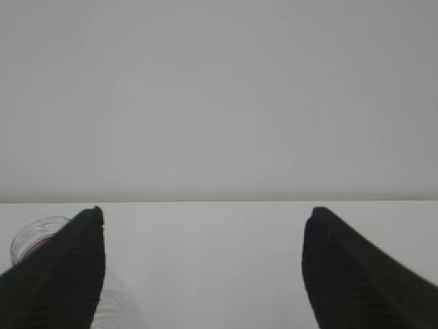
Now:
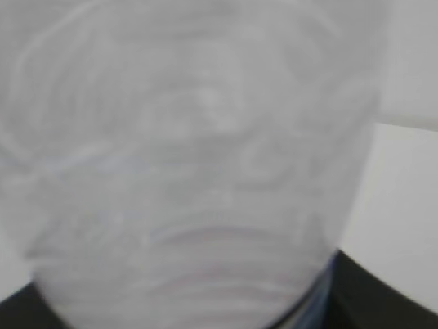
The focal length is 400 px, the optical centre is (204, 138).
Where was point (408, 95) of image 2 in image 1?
[285, 175]
